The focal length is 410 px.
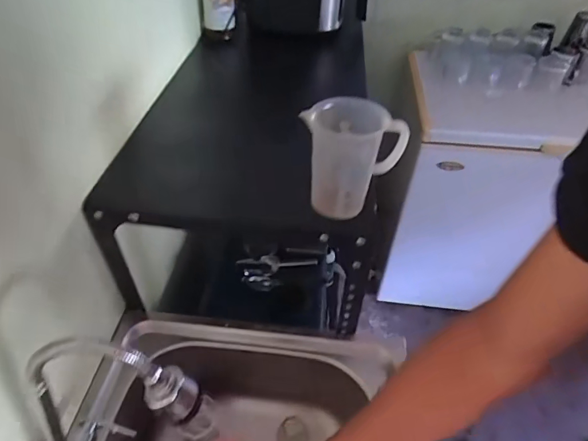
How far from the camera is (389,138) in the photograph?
507mm

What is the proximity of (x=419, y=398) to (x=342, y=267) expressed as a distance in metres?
0.936

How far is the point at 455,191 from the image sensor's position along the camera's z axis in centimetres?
129.3

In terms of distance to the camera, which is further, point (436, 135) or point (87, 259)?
point (436, 135)

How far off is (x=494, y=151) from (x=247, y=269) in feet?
2.613

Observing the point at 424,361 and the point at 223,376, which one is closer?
the point at 424,361

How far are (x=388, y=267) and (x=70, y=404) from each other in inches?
43.09

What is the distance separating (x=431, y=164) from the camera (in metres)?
1.227

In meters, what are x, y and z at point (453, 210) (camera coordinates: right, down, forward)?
(0.500, -0.032, 1.337)

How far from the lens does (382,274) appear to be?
4.788ft

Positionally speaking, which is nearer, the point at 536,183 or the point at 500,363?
the point at 500,363

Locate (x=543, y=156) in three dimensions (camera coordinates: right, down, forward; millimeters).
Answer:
(706, -183, 1217)

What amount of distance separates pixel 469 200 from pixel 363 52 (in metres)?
0.571

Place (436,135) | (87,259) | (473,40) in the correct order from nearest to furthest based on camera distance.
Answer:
(87,259) → (436,135) → (473,40)

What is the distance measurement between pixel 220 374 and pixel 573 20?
59.40 inches

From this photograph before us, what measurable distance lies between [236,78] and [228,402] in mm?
796

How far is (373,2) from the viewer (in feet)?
4.056

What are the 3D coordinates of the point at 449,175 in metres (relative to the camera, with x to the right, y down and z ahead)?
(0.459, -0.134, 1.259)

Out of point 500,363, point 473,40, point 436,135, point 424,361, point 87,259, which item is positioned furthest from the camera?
point 473,40

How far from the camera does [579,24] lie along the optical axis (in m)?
1.356

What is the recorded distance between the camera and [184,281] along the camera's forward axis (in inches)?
36.33

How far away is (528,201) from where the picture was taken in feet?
4.334

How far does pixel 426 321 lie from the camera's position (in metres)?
1.695
